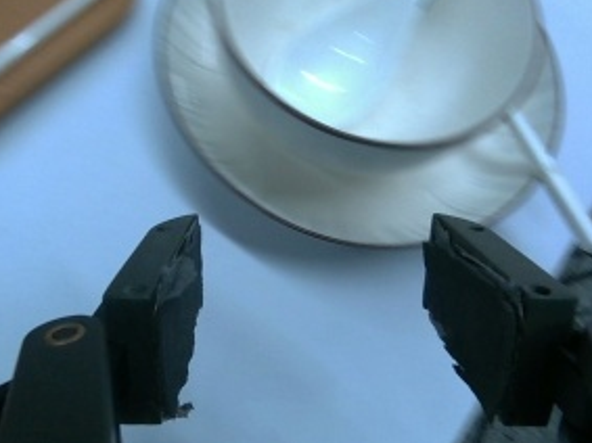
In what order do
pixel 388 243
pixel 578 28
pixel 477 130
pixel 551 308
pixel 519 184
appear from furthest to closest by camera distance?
1. pixel 578 28
2. pixel 519 184
3. pixel 388 243
4. pixel 477 130
5. pixel 551 308

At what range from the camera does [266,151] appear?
19.7 centimetres

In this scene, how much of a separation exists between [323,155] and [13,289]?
13.4 cm

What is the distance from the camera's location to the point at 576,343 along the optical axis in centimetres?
7.0

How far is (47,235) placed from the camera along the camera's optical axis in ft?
0.61

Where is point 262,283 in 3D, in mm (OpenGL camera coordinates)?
(-14, -26, -194)

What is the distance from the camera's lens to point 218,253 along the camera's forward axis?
0.20m

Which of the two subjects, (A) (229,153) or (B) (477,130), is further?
(A) (229,153)

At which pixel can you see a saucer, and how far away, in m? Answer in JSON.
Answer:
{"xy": [252, 182], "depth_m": 0.180}

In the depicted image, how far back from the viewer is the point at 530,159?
200mm

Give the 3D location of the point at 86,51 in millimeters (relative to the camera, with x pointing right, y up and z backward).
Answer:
(-100, 81, -212)

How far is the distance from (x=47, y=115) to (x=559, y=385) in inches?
8.39

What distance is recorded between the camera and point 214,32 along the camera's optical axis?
0.705ft

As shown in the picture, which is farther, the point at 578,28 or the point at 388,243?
the point at 578,28

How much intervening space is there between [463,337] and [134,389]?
5.8cm

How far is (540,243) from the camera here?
223 mm

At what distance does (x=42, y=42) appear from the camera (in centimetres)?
20.5

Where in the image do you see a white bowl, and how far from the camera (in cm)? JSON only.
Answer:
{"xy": [473, 74], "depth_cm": 17.9}

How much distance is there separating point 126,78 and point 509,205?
0.591 ft
